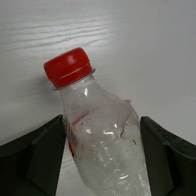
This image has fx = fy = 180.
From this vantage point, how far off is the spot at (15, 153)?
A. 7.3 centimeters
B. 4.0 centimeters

A

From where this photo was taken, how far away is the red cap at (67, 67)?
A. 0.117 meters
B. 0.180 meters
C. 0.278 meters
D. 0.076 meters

A

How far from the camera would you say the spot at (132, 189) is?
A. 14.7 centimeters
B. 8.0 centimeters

A

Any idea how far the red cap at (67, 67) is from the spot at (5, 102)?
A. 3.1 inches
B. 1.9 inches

A

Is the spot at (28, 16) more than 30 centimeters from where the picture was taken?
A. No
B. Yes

A

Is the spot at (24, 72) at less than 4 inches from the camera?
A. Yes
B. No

B

